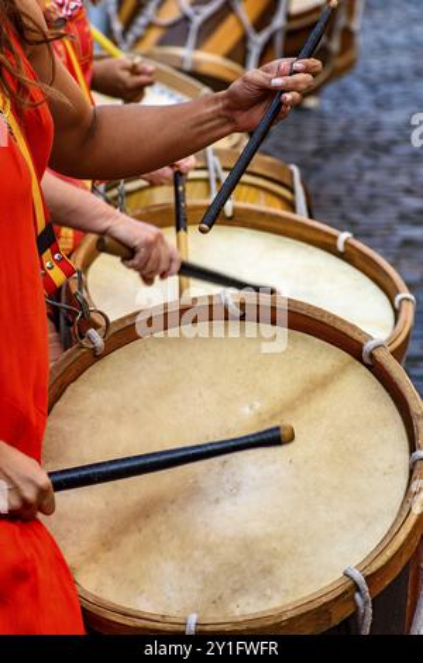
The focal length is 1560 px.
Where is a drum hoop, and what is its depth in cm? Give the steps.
Location: (295, 233)
Edges: (86, 236), (405, 284)
Size in the image = √((405 - 86)² + (284 - 236)²) = 323 px
Real size ≈ 48.2 cm
Depth = focal length × real size / size in the image = 1560 × 48.2 / 323 = 232.8 cm
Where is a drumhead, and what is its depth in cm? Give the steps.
Location: (227, 497)
Edges: (58, 497), (408, 446)
Size in the image = √((408 - 58)² + (497 - 446)²) = 354 px
Real size ≈ 40.7 cm
Depth = focal length × real size / size in the image = 1560 × 40.7 / 354 = 179.4 cm
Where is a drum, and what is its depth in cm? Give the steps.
Location: (268, 264)
Edges: (79, 247), (406, 287)
Size in the image = √((406 - 79)² + (287 - 247)²) = 329 px
Real size ≈ 49.0 cm
Depth = focal length × real size / size in the image = 1560 × 49.0 / 329 = 232.3 cm
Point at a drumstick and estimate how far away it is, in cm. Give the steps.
Location: (165, 459)
Edges: (52, 481), (292, 433)
Size in the image = √((292 - 52)² + (481 - 433)²) = 245 px
Real size ≈ 26.2 cm
Depth = focal length × real size / size in the image = 1560 × 26.2 / 245 = 166.8 cm
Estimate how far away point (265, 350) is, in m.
1.922
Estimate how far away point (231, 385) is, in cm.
189.5
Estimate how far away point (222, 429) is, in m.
1.847
